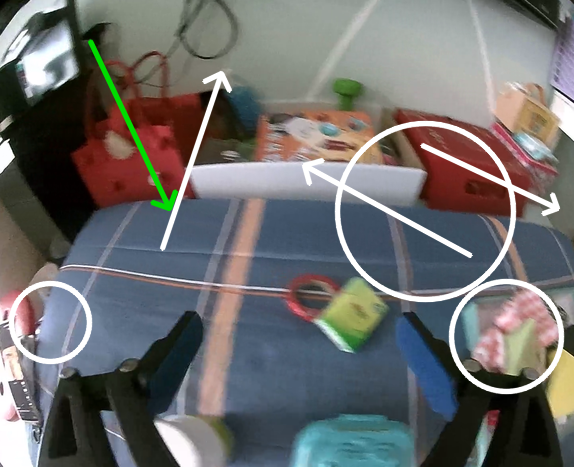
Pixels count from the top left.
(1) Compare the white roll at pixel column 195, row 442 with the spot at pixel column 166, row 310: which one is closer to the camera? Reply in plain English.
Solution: Looking at the white roll at pixel column 195, row 442 and the spot at pixel column 166, row 310, the camera sits closer to the white roll at pixel column 195, row 442.
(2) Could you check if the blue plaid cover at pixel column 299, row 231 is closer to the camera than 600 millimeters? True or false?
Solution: true
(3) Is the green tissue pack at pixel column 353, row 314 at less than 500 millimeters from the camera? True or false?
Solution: true
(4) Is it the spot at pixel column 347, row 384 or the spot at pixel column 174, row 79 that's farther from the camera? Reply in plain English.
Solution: Between the spot at pixel column 174, row 79 and the spot at pixel column 347, row 384, the one that lies farther from the camera is the spot at pixel column 174, row 79.
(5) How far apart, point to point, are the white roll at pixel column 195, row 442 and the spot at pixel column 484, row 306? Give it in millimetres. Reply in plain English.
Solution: The white roll at pixel column 195, row 442 and the spot at pixel column 484, row 306 sit about 343 millimeters from each other.
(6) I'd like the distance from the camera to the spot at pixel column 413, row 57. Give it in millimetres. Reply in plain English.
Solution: The photo places the spot at pixel column 413, row 57 at a depth of 445 millimeters.
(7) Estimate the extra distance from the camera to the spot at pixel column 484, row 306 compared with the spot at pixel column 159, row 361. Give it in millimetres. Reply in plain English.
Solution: With the spot at pixel column 159, row 361 set to zero depth, the spot at pixel column 484, row 306 sits at 162 millimeters.
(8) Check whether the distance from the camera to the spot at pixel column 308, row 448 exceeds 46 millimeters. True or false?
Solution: true
